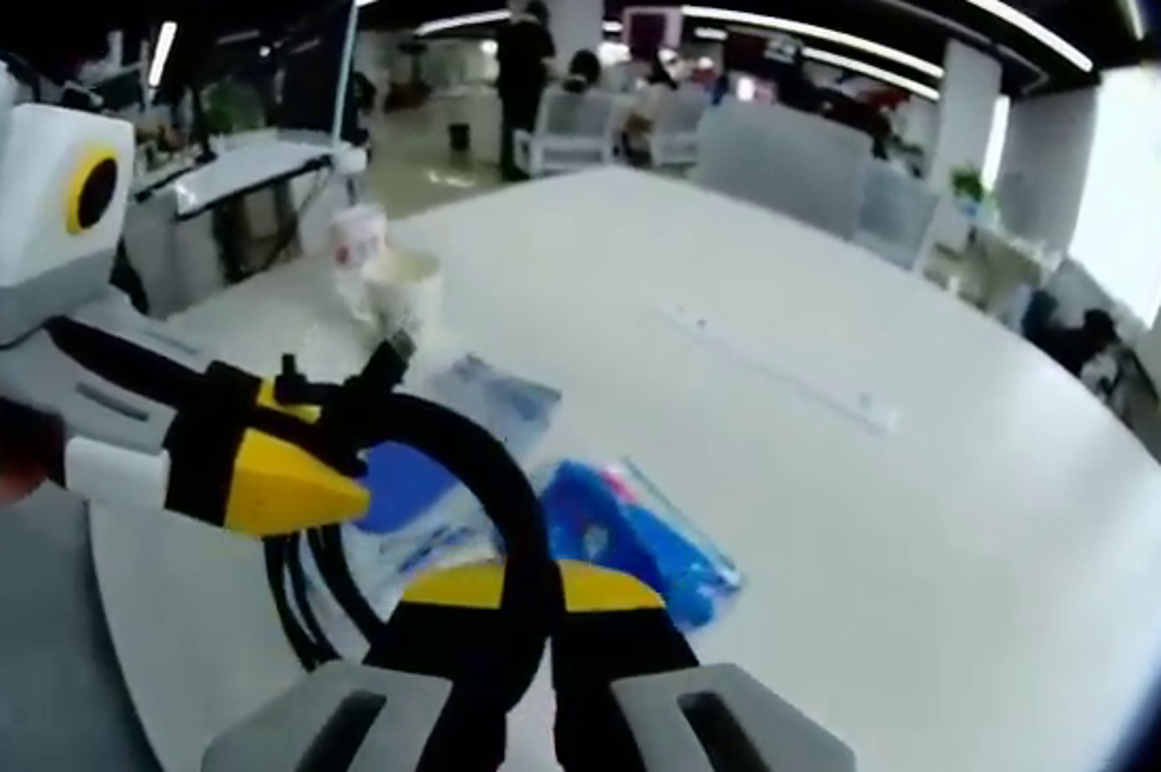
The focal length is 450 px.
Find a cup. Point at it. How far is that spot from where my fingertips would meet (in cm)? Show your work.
Where the fingertips would meet: pixel (561, 546), depth ≈ 12.8 cm
Cup: pixel (412, 292), depth ≈ 35.4 cm
Forward = object depth - fingertip depth = 35.4 - 12.8 = 22.6 cm
Right of the fingertips ≈ -10.2 cm
Down from the fingertips ≈ -11.4 cm
Distance = √(forward² + right² + down²) = √(22.6² + (-10.2)² + (-11.4)²) = 27.3 cm
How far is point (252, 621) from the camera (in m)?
0.197
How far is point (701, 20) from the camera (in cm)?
385.5
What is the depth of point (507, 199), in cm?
78.3
